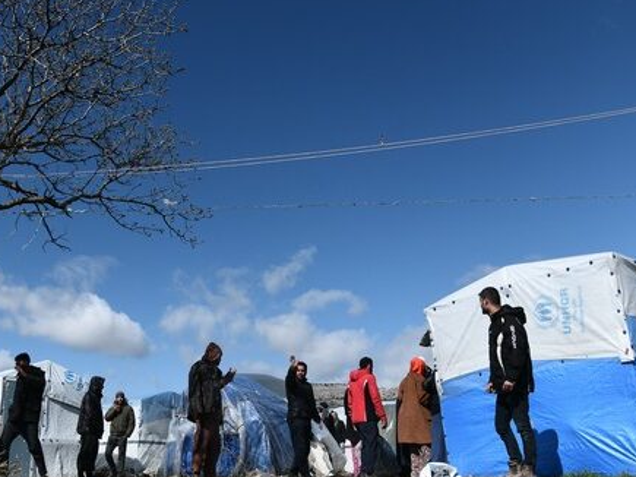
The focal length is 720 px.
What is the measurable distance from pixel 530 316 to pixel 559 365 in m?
0.77

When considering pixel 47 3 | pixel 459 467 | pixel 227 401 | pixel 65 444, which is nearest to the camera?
pixel 47 3

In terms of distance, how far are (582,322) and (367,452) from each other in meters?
3.40

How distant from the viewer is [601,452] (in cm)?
893

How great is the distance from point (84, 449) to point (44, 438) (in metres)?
9.97

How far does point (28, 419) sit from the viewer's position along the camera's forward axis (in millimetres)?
9282

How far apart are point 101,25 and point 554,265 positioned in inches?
267

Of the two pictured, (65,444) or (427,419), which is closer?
(427,419)

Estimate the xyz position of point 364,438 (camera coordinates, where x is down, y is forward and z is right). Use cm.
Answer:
(283, 1022, 65)

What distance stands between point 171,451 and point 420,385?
681 centimetres

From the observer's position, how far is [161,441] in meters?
19.4

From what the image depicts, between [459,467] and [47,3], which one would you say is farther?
[459,467]

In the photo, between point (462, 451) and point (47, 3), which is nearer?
point (47, 3)

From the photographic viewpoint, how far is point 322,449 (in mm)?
13143

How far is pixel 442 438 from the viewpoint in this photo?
11.8 meters

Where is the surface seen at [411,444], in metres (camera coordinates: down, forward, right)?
(2.81, 9.91, 1.27)

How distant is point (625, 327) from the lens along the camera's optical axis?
903 centimetres

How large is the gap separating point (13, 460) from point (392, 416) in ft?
34.4

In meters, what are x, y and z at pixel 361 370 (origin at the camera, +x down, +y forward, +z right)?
(1.90, 10.35, 0.62)

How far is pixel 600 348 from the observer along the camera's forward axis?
30.2ft

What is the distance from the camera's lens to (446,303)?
1139 cm

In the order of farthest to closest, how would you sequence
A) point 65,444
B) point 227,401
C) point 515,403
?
point 65,444 → point 227,401 → point 515,403

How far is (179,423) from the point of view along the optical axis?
1515 cm
